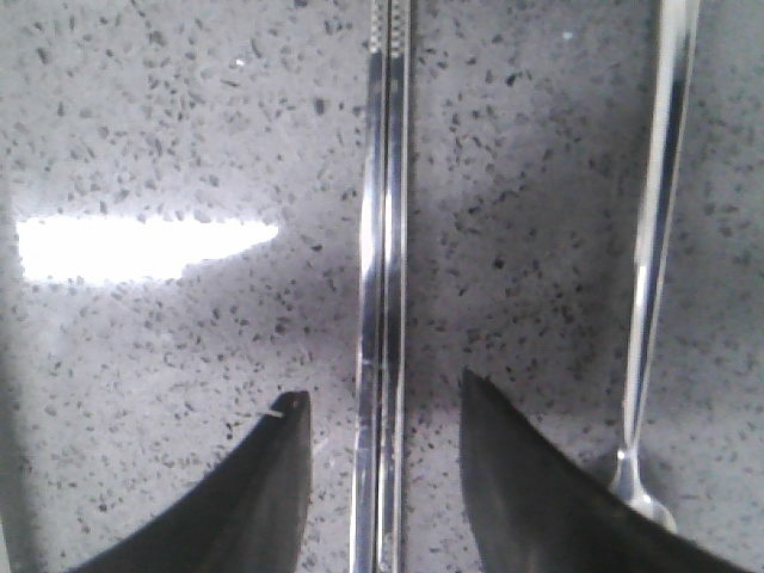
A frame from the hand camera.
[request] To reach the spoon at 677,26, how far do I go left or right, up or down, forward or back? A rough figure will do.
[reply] right by 6 centimeters, up by 8 centimeters, forward by 4 centimeters
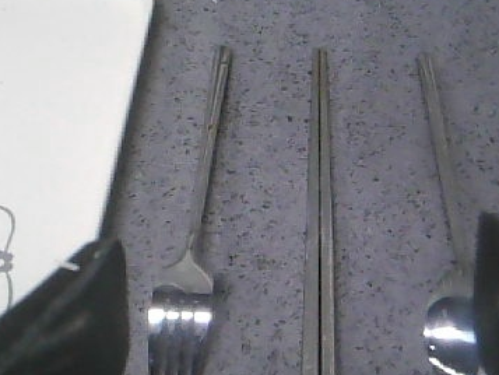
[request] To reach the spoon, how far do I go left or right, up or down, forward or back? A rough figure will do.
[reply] right by 6 centimeters, down by 12 centimeters, forward by 13 centimeters
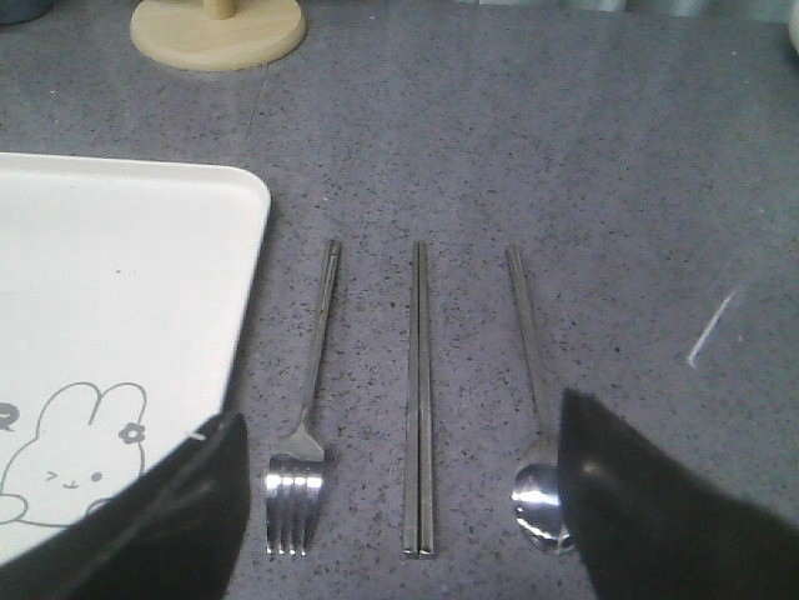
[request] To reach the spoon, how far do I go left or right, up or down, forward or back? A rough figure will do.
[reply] right by 6 centimeters, down by 12 centimeters, forward by 13 centimeters
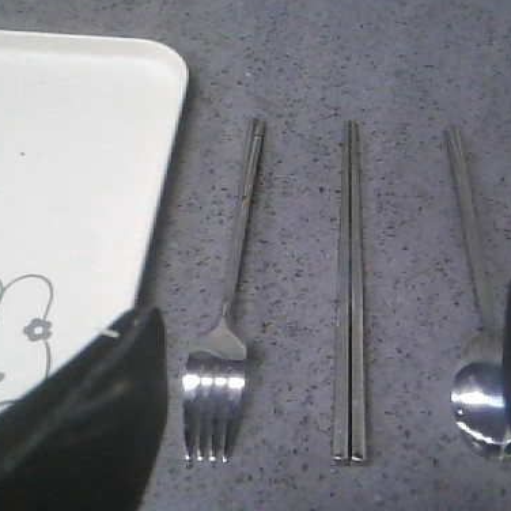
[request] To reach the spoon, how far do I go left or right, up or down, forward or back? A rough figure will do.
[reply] right by 6 centimeters, down by 12 centimeters, forward by 14 centimeters
